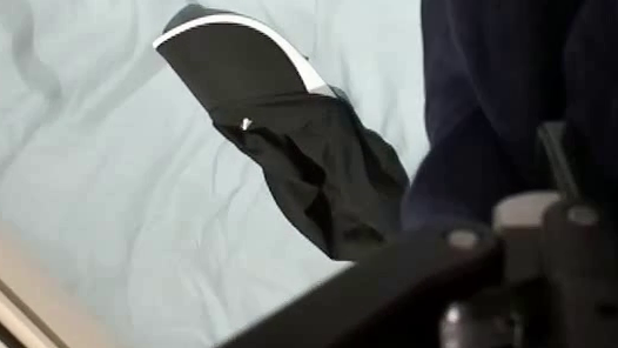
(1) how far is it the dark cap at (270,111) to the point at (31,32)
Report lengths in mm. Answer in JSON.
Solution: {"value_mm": 321}
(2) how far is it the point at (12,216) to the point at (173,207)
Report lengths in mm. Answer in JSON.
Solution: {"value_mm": 347}
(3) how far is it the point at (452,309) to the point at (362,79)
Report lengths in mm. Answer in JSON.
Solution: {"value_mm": 588}
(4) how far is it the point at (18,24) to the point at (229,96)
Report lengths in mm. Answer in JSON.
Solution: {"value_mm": 302}
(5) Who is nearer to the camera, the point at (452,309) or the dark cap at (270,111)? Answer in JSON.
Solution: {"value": "point at (452,309)"}
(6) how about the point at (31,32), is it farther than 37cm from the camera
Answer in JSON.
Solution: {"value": true}
